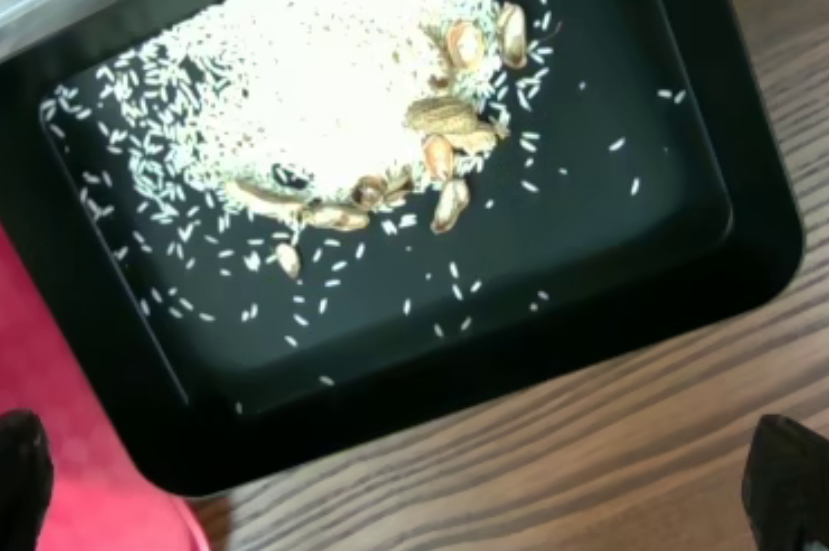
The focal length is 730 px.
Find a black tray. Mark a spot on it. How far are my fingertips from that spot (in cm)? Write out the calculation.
Where the fingertips would meet: pixel (394, 448), depth ≈ 9.5 cm
Black tray: pixel (231, 406), depth ≈ 32.4 cm
Forward = object depth − fingertip depth = 32.4 − 9.5 = 22.9 cm
Right of the fingertips ≈ -7.3 cm
Down from the fingertips ≈ 6.6 cm
Straight-line distance = √(forward² + right² + down²) = √(22.9² + (-7.3)² + 6.6²) = 24.9 cm
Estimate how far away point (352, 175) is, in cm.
29.2
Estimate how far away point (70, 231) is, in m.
0.300
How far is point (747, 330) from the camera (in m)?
0.299
